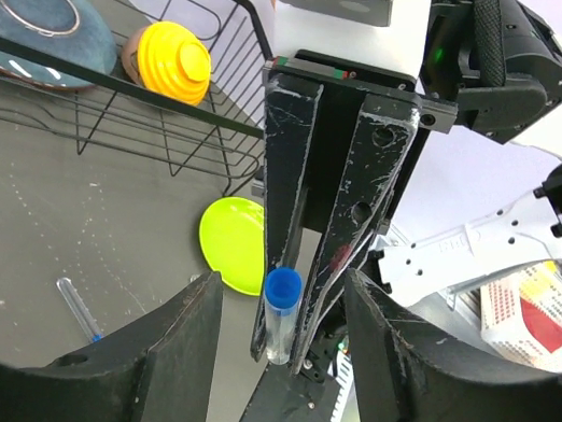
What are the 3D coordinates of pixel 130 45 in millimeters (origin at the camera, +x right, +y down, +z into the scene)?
(-212, -233, 597)

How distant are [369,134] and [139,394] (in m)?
0.119

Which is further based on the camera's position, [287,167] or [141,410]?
[287,167]

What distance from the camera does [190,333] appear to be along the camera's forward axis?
99 mm

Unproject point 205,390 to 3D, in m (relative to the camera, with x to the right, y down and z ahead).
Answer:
(-0.021, 0.051, 0.116)

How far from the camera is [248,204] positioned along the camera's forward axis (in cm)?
63.3

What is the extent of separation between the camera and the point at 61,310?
1.380 feet

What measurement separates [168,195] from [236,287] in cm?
15.6

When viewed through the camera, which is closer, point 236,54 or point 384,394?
point 384,394

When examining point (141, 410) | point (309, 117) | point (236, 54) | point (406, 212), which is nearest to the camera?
point (141, 410)

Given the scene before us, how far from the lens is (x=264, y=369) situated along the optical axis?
526 mm

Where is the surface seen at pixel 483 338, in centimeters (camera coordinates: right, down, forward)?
(41.8, 26.3, 85.4)

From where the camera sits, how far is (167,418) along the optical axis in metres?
0.081

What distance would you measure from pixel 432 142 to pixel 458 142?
0.141ft

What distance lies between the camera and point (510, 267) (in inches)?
18.06

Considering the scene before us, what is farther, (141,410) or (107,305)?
(107,305)

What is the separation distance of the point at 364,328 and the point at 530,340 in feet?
2.772

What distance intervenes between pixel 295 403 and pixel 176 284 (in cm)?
21.3

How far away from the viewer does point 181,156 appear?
619mm

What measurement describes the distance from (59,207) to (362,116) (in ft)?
1.403

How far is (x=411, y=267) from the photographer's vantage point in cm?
48.9

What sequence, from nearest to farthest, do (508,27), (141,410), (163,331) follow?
(141,410)
(163,331)
(508,27)

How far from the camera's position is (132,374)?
0.209 ft
